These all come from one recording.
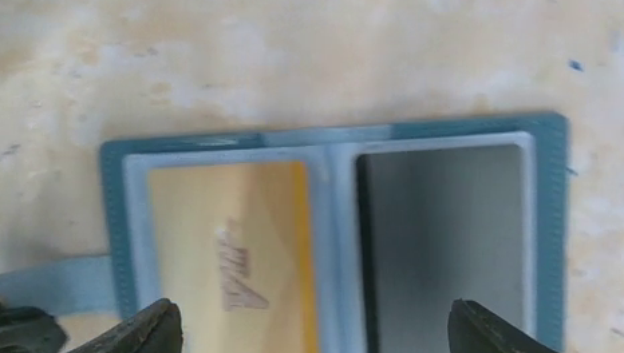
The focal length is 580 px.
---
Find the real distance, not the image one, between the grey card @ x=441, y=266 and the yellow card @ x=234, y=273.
7.0cm

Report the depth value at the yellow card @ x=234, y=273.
19.7cm

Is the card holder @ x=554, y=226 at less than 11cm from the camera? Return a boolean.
False

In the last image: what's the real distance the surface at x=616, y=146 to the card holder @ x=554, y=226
3.3cm

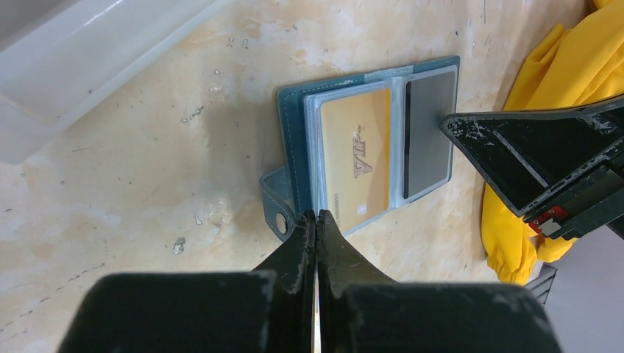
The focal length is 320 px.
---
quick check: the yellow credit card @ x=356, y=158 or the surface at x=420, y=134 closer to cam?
The yellow credit card @ x=356, y=158

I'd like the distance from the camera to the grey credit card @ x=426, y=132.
22.0cm

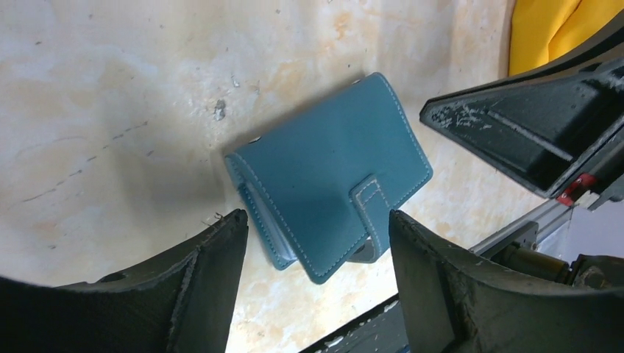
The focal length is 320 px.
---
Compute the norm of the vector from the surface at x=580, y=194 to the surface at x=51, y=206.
23.6cm

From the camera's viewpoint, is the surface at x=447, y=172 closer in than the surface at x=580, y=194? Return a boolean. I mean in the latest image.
False

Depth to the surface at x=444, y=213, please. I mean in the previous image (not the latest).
29.5cm

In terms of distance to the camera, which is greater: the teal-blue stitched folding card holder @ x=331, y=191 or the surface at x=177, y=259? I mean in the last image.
The teal-blue stitched folding card holder @ x=331, y=191

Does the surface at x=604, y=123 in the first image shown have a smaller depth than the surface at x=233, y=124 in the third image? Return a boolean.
False

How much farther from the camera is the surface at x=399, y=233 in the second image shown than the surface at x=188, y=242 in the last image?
15.7cm

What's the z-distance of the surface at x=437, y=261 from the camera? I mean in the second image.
31.5cm

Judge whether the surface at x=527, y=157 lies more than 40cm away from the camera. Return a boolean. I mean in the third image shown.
False

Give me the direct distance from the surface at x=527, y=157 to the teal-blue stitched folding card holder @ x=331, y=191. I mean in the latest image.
11.3cm

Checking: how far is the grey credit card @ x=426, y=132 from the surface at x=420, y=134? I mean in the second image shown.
0.6cm

